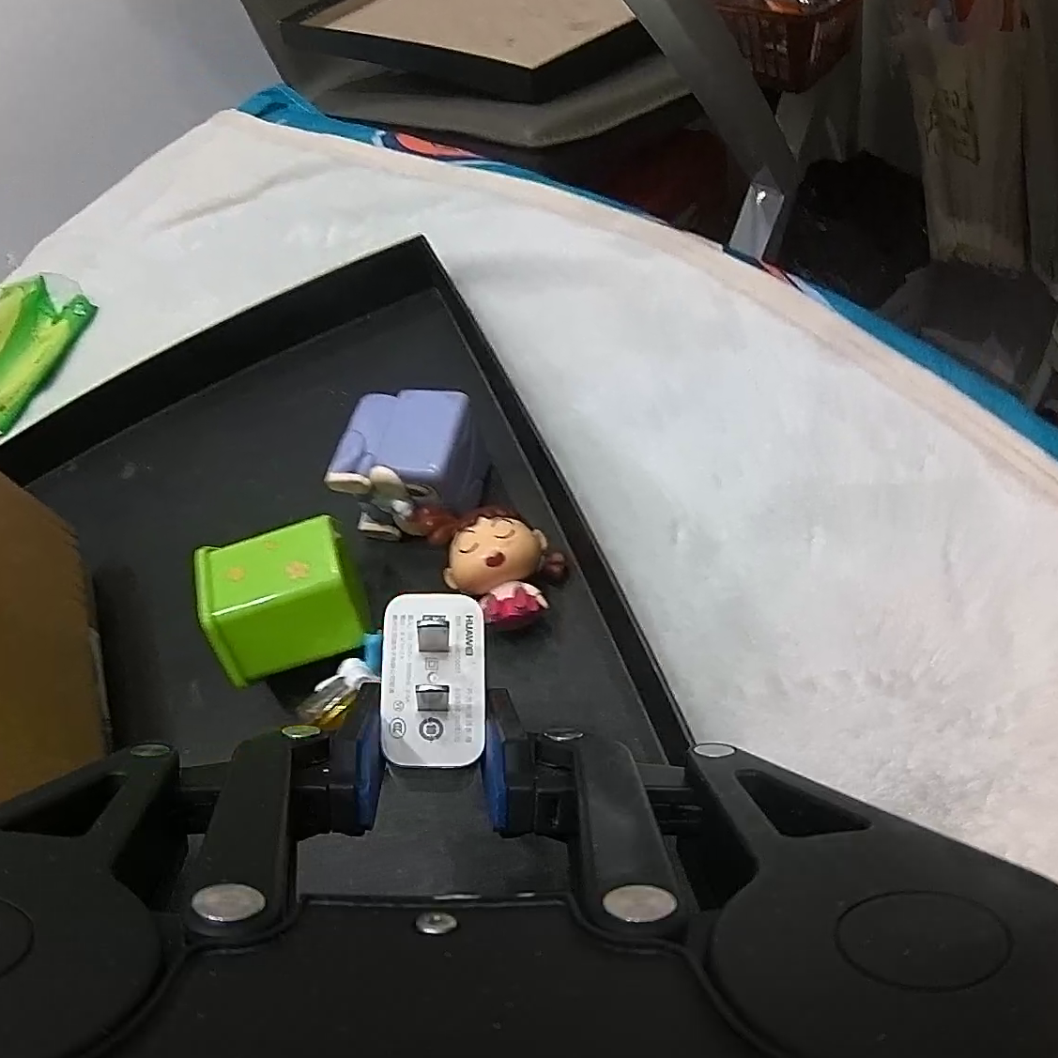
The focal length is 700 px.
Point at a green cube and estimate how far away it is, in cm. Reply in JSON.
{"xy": [277, 597], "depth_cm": 21.4}
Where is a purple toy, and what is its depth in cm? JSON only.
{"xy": [407, 450], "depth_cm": 23.6}
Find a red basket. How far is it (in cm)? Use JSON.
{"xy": [789, 51], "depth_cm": 38.1}
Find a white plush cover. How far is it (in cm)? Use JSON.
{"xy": [866, 585], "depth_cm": 20.3}
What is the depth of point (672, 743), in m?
0.186
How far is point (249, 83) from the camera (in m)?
1.382
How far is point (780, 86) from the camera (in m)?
0.417
